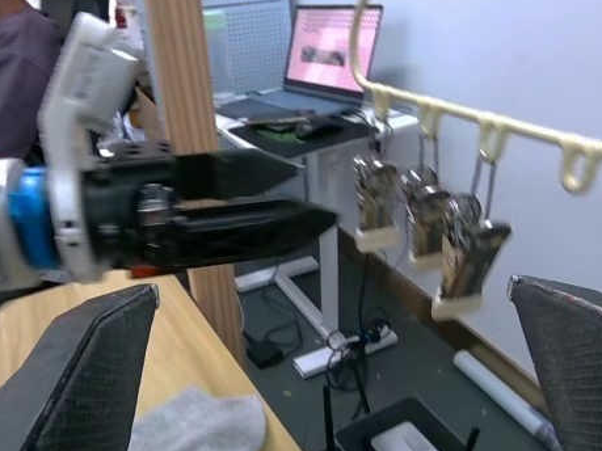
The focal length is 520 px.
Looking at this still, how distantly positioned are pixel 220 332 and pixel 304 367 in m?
0.749

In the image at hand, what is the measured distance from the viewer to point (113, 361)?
0.263 ft

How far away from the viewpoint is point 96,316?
0.081 metres

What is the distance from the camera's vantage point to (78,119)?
0.680 feet

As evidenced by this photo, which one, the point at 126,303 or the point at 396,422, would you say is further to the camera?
the point at 396,422

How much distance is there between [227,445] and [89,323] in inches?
12.37

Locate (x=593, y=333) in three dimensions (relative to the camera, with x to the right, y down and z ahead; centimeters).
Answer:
(4.6, 1.7, 8.0)

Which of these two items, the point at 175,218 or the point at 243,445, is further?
the point at 243,445

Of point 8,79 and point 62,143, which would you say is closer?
point 62,143

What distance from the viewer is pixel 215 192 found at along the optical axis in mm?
261

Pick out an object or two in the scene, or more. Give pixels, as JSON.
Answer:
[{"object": "laptop", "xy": [332, 49]}]

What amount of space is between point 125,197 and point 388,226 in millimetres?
128

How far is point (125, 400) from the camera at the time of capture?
0.084 m

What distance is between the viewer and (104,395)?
0.076 meters

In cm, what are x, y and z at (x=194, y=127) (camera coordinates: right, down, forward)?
(-10.0, -9.2, 48.2)

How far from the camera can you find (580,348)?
0.274 ft

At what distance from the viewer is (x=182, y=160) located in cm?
24.2
